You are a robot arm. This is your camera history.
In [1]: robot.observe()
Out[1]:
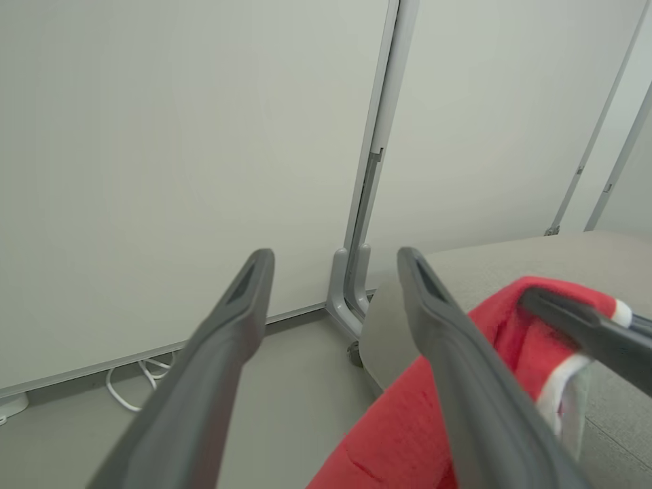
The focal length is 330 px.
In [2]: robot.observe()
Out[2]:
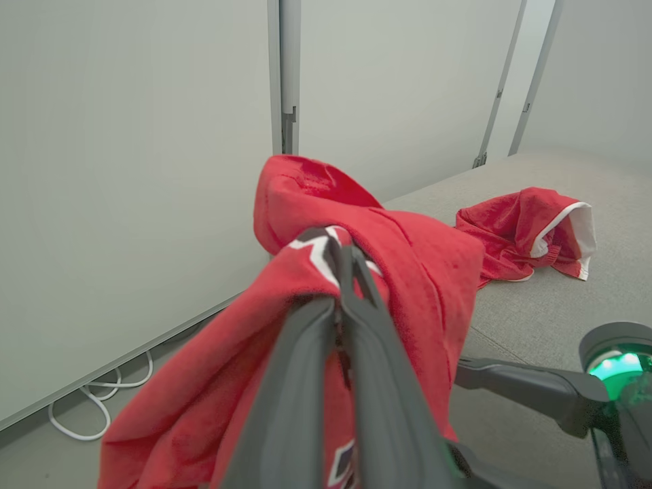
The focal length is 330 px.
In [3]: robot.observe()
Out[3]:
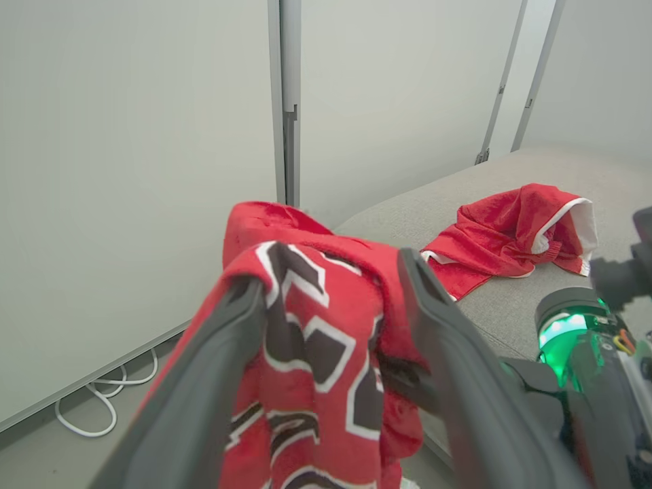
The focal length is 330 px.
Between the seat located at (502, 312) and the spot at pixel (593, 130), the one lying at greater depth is the spot at pixel (593, 130).
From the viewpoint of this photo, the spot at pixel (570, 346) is one hundred fifty-one millimetres away.
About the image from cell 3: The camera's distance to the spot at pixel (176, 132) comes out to five hundred seventy millimetres.
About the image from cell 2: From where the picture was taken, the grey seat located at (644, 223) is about five hundred eighty-five millimetres away.
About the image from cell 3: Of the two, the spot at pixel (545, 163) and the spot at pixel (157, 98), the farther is the spot at pixel (545, 163).
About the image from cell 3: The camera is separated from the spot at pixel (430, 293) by eighty-five millimetres.
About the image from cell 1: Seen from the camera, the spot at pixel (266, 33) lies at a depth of five hundred forty-one millimetres.
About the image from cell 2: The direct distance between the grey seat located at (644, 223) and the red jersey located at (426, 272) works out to seven hundred forty-eight millimetres.
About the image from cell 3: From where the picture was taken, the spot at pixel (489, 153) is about one thousand four hundred ninety-three millimetres away.
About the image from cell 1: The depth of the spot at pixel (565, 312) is one hundred twenty-two millimetres.
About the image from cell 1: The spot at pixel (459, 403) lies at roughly sixty-two millimetres from the camera.
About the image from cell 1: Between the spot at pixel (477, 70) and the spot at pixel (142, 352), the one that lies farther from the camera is the spot at pixel (477, 70).
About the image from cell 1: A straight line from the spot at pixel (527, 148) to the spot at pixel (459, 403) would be one thousand two hundred thirty-two millimetres long.
